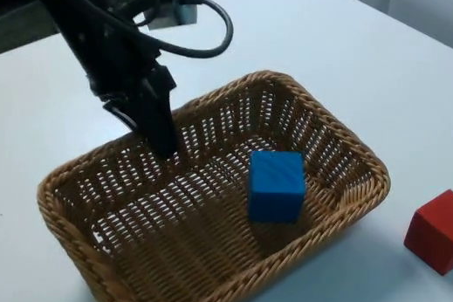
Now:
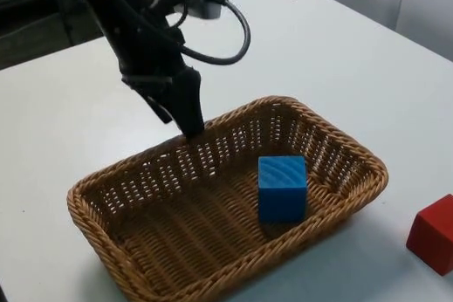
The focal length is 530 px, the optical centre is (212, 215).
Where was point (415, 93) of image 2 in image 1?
[410, 81]
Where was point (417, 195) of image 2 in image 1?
[414, 190]
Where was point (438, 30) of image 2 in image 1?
[433, 13]
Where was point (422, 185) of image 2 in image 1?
[419, 179]
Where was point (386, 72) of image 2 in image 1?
[380, 58]
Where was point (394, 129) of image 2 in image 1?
[389, 119]
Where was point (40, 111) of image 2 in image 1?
[18, 106]
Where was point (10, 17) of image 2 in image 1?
out of view
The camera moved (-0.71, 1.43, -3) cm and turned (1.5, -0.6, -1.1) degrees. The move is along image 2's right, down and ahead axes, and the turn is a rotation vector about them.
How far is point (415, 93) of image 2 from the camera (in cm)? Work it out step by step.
In image 1: (410, 81)
Lens distortion: small
With the camera's turn undone = (410, 81) rotated by (-1.5, 0.6, 1.1) degrees = (418, 99)
Shift in y = 99 − 93 = 6 px, too small to triangulate
Depth by eye ≈ 75.9 cm
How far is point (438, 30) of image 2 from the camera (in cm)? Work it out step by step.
In image 1: (433, 13)
Lens distortion: small
With the camera's turn undone = (433, 13) rotated by (-1.5, 0.6, 1.1) degrees = (441, 32)
Shift in x = 441 − 438 = 3 px, too small to triangulate
Depth by eye ≈ 86.9 cm
